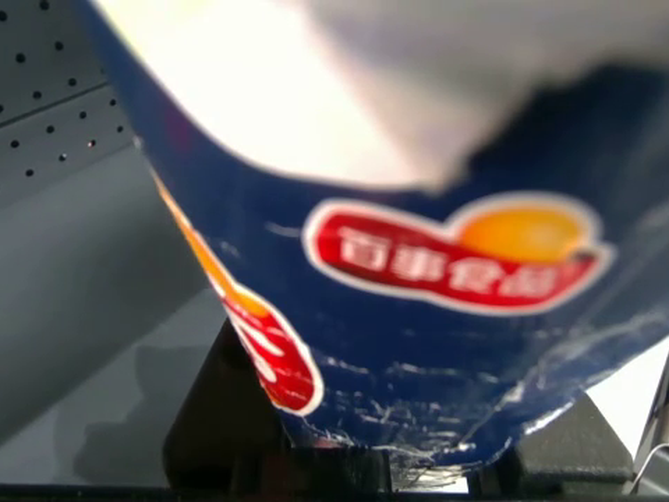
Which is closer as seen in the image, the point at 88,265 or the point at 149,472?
the point at 149,472

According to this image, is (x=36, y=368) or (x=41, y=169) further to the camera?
(x=41, y=169)

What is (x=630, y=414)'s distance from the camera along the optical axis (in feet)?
1.535

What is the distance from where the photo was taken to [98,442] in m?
0.216

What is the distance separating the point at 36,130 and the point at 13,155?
0.023 metres

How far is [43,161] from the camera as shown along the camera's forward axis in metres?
0.320

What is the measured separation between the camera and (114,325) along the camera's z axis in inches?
10.18

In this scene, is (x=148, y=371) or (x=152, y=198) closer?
(x=148, y=371)

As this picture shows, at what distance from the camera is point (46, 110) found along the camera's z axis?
30.7 cm

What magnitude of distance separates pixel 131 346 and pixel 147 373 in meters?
0.020

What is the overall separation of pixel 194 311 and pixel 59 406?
8.4cm

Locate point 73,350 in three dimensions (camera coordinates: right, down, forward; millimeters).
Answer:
(-142, 54, 244)

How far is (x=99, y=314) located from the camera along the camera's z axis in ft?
0.858

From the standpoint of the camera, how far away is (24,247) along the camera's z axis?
0.285 m

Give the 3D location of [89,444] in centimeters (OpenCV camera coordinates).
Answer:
(-11.8, 9.3, 21.5)

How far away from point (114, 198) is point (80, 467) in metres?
0.187

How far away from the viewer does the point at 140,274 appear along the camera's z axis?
0.935ft

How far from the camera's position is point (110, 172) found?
13.55 inches

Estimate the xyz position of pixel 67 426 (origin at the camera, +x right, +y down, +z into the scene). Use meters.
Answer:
(-0.131, 0.086, 0.219)

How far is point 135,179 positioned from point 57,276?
0.330ft

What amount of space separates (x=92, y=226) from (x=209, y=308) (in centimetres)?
10.7
